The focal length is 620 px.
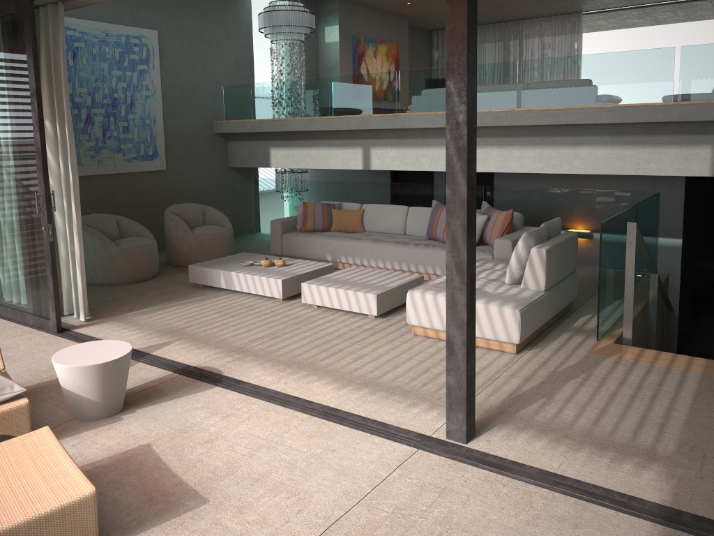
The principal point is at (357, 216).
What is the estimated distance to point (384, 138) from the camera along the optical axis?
8.61 metres

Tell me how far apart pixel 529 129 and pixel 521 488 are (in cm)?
516

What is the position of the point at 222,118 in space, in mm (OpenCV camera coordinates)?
(-2238, -1620, 10276)

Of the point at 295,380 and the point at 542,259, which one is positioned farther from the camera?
the point at 542,259

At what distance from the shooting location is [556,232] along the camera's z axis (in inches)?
225

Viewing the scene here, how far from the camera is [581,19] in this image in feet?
45.1

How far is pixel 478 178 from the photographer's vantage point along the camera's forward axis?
9808 mm

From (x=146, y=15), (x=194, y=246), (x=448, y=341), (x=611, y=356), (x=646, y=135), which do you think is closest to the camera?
(x=448, y=341)

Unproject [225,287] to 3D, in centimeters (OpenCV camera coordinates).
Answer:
(-145, 78, 681)

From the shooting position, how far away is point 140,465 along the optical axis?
3.31 meters

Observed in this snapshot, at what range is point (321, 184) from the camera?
32.8 feet

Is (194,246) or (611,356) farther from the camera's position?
(194,246)

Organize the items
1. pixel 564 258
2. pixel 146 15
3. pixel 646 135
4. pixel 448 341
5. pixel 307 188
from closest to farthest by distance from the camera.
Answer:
pixel 448 341
pixel 564 258
pixel 646 135
pixel 146 15
pixel 307 188

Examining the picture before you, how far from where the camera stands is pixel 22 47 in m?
5.30

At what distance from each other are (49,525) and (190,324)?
10.7 feet

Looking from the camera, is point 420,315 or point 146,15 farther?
point 146,15

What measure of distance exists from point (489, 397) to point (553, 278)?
64.5 inches

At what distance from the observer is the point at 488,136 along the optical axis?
7732 mm

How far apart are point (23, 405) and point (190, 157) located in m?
6.69

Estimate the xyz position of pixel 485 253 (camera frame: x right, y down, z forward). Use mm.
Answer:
(1397, 406, 6692)

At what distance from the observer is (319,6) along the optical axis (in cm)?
1209

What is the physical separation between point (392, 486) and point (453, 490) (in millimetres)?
297

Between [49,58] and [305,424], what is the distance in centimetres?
423
